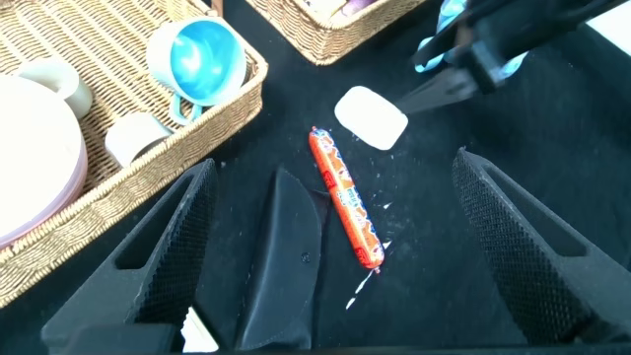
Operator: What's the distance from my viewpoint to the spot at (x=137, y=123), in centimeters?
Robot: 29.2 cm
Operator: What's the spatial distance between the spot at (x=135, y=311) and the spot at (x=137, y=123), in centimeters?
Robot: 26.7 cm
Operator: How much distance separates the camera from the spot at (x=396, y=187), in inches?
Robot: 15.0 in
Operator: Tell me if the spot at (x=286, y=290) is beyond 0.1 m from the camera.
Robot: yes
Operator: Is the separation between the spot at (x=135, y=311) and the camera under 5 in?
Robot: yes
